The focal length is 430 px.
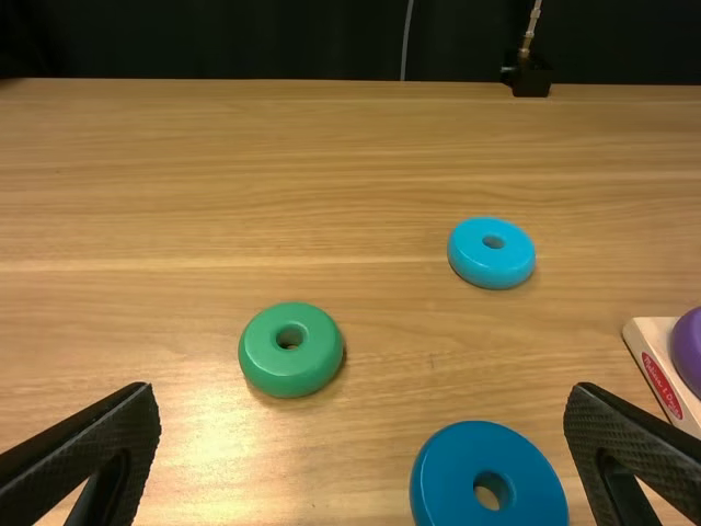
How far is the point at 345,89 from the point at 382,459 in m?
0.468

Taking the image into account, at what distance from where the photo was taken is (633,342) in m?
0.252

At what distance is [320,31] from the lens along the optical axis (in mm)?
557

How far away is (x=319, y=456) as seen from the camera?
0.208 meters

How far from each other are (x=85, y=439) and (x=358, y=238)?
0.899ft

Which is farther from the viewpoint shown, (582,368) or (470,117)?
(470,117)

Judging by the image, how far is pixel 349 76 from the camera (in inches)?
23.91

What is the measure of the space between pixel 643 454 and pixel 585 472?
1.5 cm

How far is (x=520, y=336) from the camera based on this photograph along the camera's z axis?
26.6 centimetres

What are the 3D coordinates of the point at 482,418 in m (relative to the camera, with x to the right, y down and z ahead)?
(0.068, 0.083, 0.226)

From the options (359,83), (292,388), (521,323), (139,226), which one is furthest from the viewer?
(359,83)

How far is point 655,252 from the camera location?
331mm

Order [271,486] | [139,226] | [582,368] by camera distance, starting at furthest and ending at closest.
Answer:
[139,226]
[582,368]
[271,486]

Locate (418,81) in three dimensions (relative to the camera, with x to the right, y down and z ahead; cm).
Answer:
(8.7, -24.2, 57.7)

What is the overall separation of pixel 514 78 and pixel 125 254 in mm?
498

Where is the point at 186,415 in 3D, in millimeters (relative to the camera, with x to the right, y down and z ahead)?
(-87, 80, 221)

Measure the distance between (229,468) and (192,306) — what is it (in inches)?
4.36

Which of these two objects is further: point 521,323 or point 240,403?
point 521,323

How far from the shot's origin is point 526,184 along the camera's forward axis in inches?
15.59

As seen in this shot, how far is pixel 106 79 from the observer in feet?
1.812

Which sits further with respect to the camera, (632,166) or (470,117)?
(470,117)

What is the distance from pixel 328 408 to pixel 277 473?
0.041 m

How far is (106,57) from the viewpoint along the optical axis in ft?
1.860
